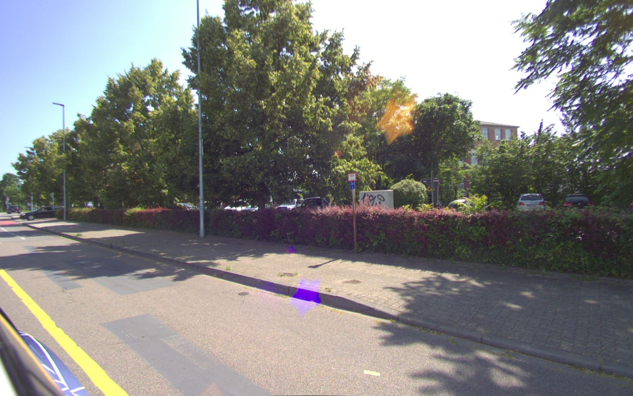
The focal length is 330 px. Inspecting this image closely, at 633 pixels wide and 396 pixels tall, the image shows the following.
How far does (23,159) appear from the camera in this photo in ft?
131

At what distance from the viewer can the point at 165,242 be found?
12097 mm

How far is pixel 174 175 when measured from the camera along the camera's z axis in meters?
14.8

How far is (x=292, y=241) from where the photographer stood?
10018 millimetres

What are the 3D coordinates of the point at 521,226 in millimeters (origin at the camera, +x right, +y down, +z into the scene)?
(3978, 543, 6250)

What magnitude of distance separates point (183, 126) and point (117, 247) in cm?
599

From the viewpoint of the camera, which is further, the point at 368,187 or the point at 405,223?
the point at 368,187

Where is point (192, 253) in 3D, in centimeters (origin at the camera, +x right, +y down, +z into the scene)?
(-348, 161, 957)

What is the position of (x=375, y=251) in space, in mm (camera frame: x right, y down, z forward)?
(1594, 1320, 8216)

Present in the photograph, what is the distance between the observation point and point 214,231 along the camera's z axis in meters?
12.8

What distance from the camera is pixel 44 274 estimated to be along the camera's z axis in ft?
23.9

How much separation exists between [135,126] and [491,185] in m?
30.7

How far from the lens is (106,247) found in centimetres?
1187

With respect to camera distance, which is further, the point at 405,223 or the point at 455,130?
the point at 455,130

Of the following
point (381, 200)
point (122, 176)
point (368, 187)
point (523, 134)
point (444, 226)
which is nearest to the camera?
point (444, 226)

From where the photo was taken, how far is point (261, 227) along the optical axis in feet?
35.7

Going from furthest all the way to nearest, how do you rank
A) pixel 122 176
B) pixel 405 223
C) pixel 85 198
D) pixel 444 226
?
pixel 85 198, pixel 122 176, pixel 405 223, pixel 444 226

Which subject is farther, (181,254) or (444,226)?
(181,254)

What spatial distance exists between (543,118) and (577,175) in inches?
259

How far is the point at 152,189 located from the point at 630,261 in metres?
21.4

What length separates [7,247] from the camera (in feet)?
41.7

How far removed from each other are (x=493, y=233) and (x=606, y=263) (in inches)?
67.6

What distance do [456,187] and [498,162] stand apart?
19.3 feet
